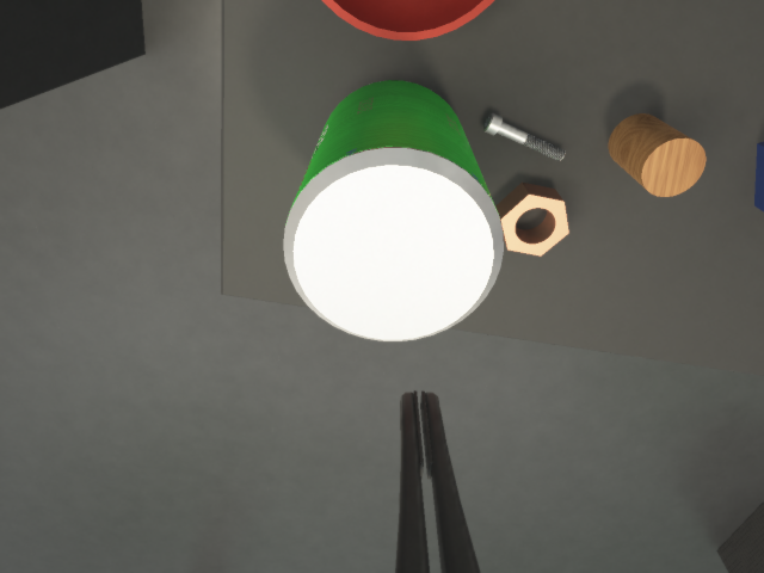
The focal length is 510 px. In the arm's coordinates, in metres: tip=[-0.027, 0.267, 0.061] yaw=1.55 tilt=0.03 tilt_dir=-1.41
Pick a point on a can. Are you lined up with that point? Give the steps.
Can: at (393, 219)
Where the gripper would land: (409, 242)
Offset right in the image ≈ -0.005 m
Offset up in the image ≈ 0.009 m
Image right, in the arm's axes = (cos(yaw), sin(yaw)) = (cos(1.55), sin(1.55)) = (0.021, 1.000)
Image up, in the arm's axes = (-sin(yaw), cos(yaw)) = (-1.000, 0.021)
Move = offset right × image right + offset up × image up = -0.005 × (0.021, 1.000) + 0.009 × (-1.000, 0.021) = (-0.009, -0.005) m
Goal = tip + move = (-0.027, 0.267) + (-0.009, -0.005) = (-0.036, 0.262) m
Length of the move = √((-0.009)² + (-0.005)²) = 0.010 m
Lined up (within 0.02 m)? 0.010 < 0.02, so yes
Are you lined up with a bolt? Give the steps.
Bolt: at (521, 137)
Where the gripper would land: (409, 242)
Offset right in the image ≈ 0.057 m
Offset up in the image ≈ 0.006 m
Image right, in the arm's axes = (cos(yaw), sin(yaw)) = (cos(1.55), sin(1.55)) = (0.021, 1.000)
Image up, in the arm's axes = (-sin(yaw), cos(yaw)) = (-1.000, 0.021)
Move = offset right × image right + offset up × image up = 0.057 × (0.021, 1.000) + 0.006 × (-1.000, 0.021) = (-0.005, 0.057) m
Goal = tip + move = (-0.027, 0.267) + (-0.005, 0.057) = (-0.032, 0.324) m
Length of the move = √((-0.005)² + 0.057²) = 0.057 m
Lined up (within 0.02 m)? 0.057 ≥ 0.02, so no
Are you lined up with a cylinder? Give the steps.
Cylinder: at (657, 154)
Where the gripper would land: (409, 242)
Offset right in the image ≈ 0.108 m
Offset up in the image ≈ 0.010 m
Image right, in the arm's axes = (cos(yaw), sin(yaw)) = (cos(1.55), sin(1.55)) = (0.021, 1.000)
Image up, in the arm's axes = (-sin(yaw), cos(yaw)) = (-1.000, 0.021)
Move = offset right × image right + offset up × image up = 0.108 × (0.021, 1.000) + 0.010 × (-1.000, 0.021) = (-0.008, 0.108) m
Goal = tip + move = (-0.027, 0.267) + (-0.008, 0.108) = (-0.035, 0.375) m
Length of the move = √((-0.008)² + 0.108²) = 0.108 m
Lined up (within 0.02 m)? 0.108 ≥ 0.02, so no
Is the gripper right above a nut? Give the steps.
Nut: at (540, 233)
Where the gripper would land: (409, 242)
Offset right in the image ≈ 0.076 m
Offset up in the image ≈ -0.045 m
Image right, in the arm's axes = (cos(yaw), sin(yaw)) = (cos(1.55), sin(1.55)) = (0.021, 1.000)
Image up, in the arm's axes = (-sin(yaw), cos(yaw)) = (-1.000, 0.021)
Move = offset right × image right + offset up × image up = 0.076 × (0.021, 1.000) + (-0.045) × (-1.000, 0.021) = (0.047, 0.075) m
Goal = tip + move = (-0.027, 0.267) + (0.047, 0.075) = (0.020, 0.342) m
Length of the move = √(0.047² + 0.075²) = 0.089 m
Lined up (within 0.02 m)? 0.089 ≥ 0.02, so no
